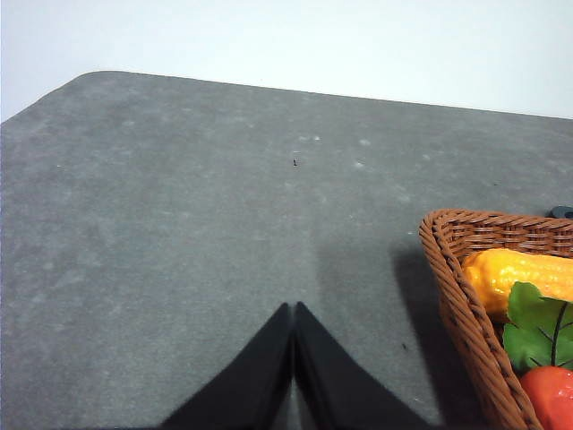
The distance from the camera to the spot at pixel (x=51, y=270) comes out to 30 centimetres.
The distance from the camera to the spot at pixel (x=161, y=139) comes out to 50 centimetres.
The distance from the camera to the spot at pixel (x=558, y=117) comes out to 77 centimetres.
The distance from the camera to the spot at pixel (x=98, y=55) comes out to 70 centimetres.
